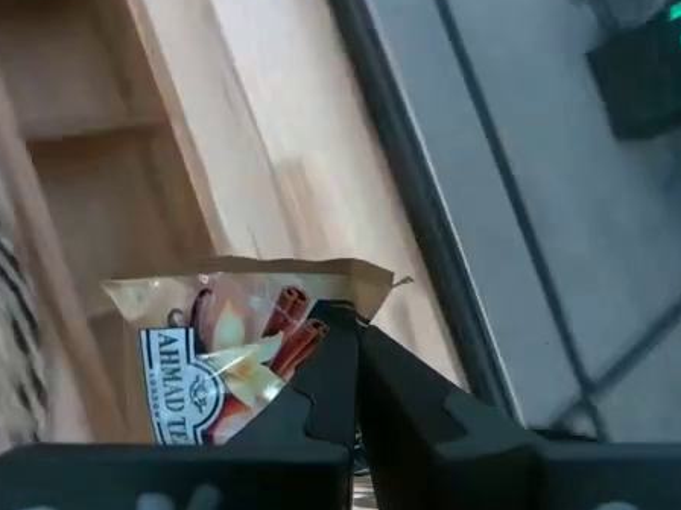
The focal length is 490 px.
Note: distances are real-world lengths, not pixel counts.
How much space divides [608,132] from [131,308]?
102.52 inches

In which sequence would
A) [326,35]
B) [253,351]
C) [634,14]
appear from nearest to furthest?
[253,351], [326,35], [634,14]

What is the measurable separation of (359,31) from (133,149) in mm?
193

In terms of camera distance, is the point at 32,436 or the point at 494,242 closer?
the point at 32,436

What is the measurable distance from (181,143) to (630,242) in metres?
2.427

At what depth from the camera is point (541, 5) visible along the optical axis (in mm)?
2197

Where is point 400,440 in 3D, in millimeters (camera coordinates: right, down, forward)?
(9, 27, 72)

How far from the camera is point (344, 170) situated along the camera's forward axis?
34.3 cm

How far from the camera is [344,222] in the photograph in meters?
0.334

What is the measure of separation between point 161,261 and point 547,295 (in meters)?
1.799

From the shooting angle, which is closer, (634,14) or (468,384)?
(468,384)

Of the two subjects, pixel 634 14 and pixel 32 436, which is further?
pixel 634 14

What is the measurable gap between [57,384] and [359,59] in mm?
286

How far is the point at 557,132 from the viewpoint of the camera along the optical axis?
2.076 m

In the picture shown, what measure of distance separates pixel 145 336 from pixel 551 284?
1.927 metres

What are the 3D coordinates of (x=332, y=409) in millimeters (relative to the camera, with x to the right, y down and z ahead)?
(-1, 21, 68)

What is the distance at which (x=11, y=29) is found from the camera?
8.95 inches

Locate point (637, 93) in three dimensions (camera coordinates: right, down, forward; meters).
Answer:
(1.295, -0.708, 2.241)

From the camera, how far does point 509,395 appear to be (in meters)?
0.380

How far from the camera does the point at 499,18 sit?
199.2 cm

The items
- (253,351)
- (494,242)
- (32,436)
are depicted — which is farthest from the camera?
(494,242)

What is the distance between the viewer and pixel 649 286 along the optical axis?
228.4 cm

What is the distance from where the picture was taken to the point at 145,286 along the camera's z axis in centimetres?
11.0
